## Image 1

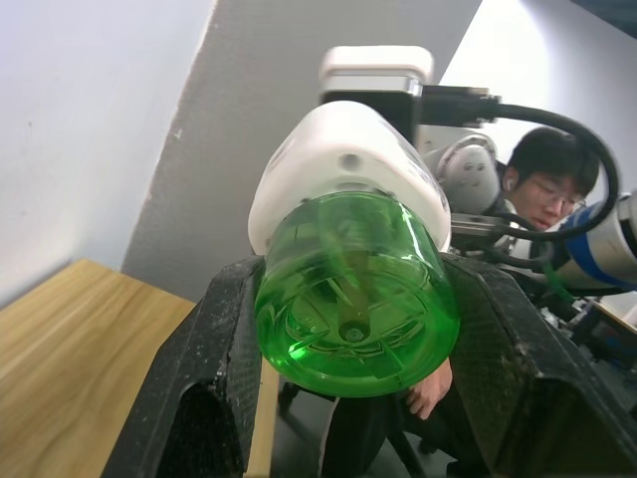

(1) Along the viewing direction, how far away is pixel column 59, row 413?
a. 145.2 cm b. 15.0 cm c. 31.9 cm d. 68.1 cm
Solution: c
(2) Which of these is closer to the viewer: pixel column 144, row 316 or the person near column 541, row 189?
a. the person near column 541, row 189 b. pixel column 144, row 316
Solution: b
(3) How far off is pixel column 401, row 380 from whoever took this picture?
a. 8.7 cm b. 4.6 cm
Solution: a
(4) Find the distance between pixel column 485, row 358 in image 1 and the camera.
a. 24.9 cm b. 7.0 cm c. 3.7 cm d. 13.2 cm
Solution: b
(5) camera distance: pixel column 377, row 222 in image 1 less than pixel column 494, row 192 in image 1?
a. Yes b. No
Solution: a
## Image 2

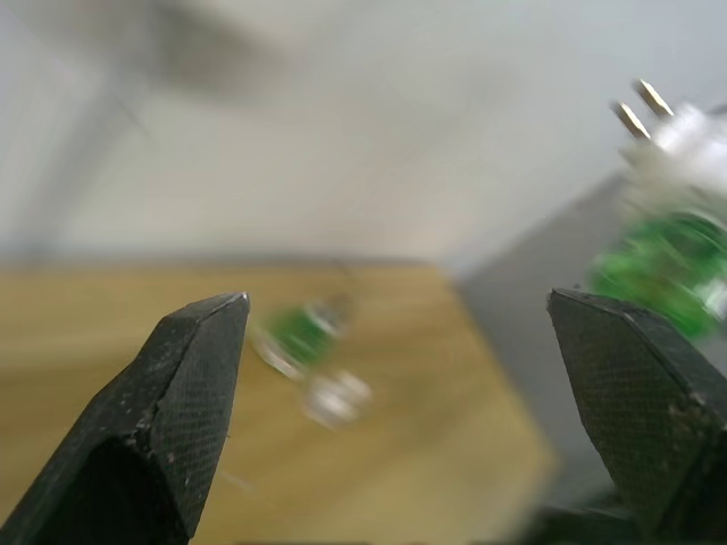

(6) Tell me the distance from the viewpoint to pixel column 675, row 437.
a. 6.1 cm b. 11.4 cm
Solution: a
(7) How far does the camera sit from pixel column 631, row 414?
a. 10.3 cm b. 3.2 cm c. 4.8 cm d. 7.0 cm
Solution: d
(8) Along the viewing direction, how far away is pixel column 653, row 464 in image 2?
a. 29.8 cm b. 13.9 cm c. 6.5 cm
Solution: c
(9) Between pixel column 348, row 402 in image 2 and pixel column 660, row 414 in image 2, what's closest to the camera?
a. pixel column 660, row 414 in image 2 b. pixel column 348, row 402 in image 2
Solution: a
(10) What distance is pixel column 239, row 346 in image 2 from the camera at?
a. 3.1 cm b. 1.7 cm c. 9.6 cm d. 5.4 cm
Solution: c
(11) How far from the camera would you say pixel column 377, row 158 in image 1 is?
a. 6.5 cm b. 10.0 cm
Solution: b
